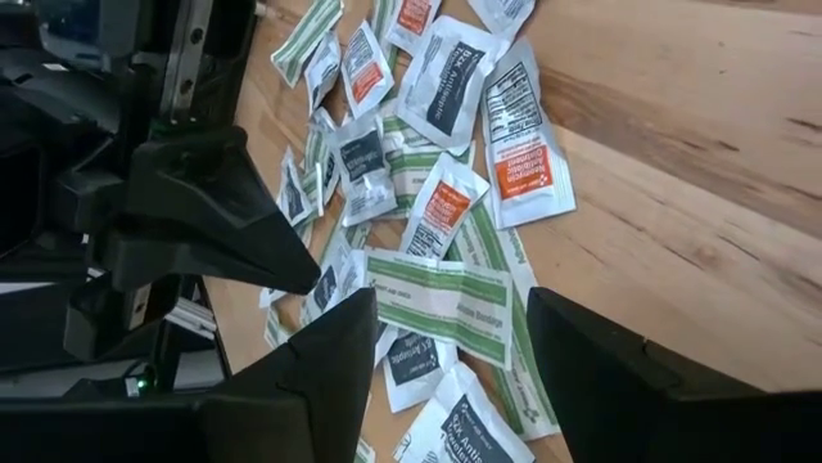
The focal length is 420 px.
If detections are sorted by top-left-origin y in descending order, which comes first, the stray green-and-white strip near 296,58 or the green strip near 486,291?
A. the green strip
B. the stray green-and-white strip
A
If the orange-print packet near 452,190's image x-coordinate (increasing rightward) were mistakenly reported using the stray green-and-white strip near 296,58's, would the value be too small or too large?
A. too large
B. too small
B
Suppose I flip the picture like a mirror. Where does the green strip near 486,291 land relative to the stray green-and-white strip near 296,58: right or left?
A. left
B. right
A
